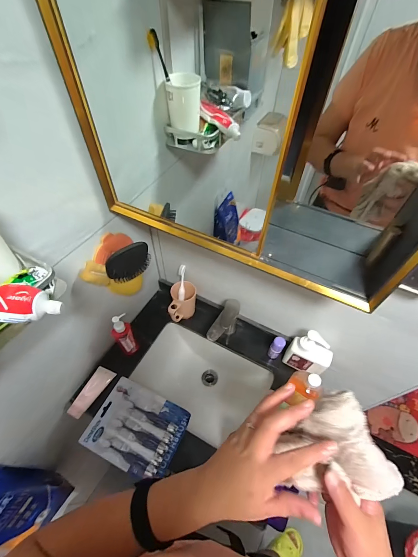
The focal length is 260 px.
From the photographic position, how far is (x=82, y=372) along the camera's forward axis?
72.4 cm

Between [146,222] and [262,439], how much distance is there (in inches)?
17.70

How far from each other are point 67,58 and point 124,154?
8.23 inches

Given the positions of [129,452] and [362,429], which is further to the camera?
[129,452]

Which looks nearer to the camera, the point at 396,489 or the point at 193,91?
the point at 396,489

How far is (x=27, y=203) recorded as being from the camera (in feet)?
1.503

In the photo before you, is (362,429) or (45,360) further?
(45,360)

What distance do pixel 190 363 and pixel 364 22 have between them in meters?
1.676

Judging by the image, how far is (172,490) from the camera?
298 millimetres

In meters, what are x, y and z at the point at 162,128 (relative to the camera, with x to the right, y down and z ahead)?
(-0.113, -0.356, 0.675)

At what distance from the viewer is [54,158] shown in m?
0.485

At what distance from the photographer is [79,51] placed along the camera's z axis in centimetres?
46.6

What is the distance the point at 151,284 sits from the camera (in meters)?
0.889

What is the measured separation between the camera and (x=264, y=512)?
0.851 ft

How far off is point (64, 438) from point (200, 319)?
0.593m

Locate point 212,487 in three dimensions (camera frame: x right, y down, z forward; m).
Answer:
(0.004, 0.257, 0.287)

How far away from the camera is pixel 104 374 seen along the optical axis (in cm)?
73.6

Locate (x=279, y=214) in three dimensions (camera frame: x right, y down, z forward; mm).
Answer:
(145, -124, 549)

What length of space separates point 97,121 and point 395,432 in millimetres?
1897

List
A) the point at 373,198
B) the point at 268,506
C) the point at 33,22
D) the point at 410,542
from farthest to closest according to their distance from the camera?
the point at 410,542 > the point at 373,198 > the point at 33,22 > the point at 268,506

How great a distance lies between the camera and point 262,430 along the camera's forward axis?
0.281 metres

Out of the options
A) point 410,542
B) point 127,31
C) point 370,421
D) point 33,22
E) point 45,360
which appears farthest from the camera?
point 370,421

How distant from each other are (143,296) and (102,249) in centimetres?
29.5
